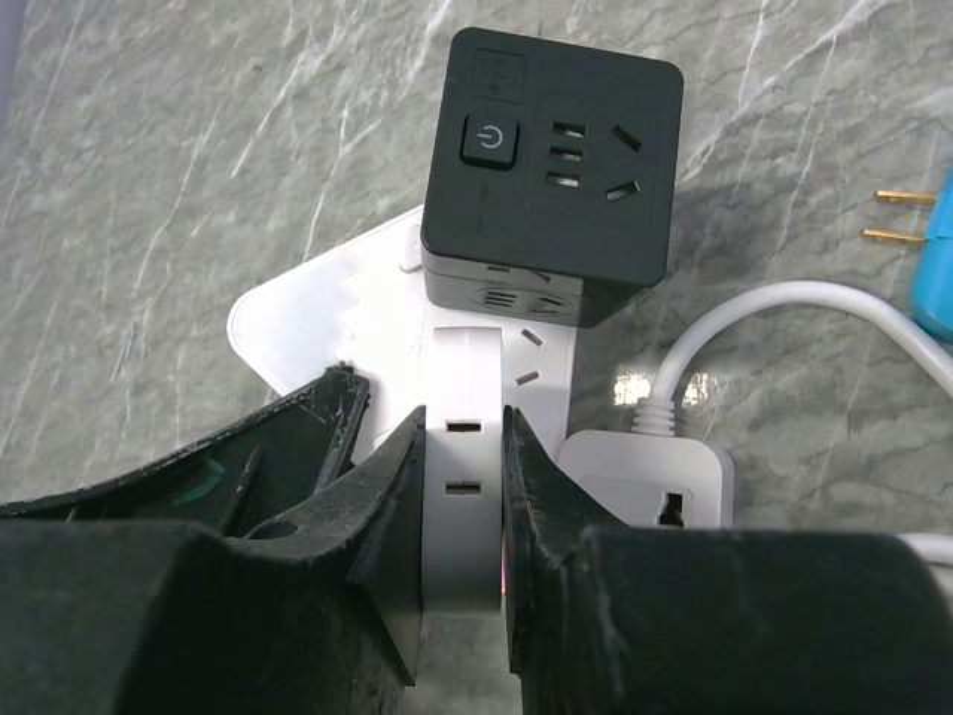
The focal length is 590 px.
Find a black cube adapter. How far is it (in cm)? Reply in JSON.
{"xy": [547, 207], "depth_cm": 13.7}
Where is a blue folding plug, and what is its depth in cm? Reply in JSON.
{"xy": [931, 291], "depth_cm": 15.8}
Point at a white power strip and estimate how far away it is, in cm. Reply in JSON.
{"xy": [352, 306], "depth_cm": 19.8}
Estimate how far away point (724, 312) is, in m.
0.188
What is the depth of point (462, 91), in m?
0.140
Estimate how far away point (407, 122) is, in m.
0.282
